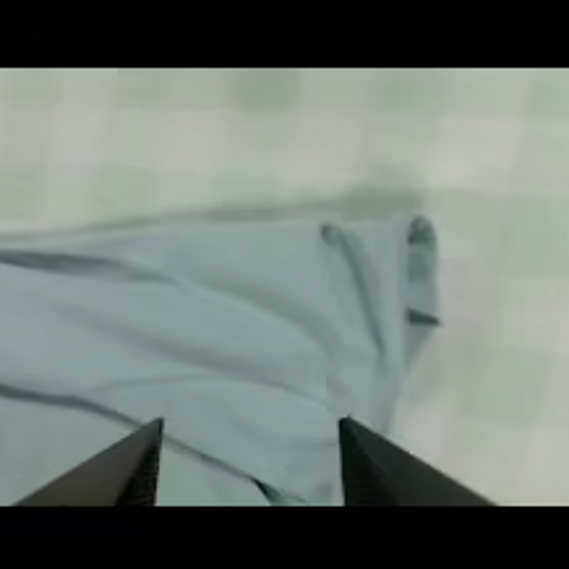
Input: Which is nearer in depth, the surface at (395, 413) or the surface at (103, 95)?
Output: the surface at (395, 413)
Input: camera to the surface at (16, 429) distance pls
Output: about 35.5 centimetres
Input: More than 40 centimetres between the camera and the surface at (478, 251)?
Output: no
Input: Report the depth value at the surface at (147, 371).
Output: about 34.1 centimetres
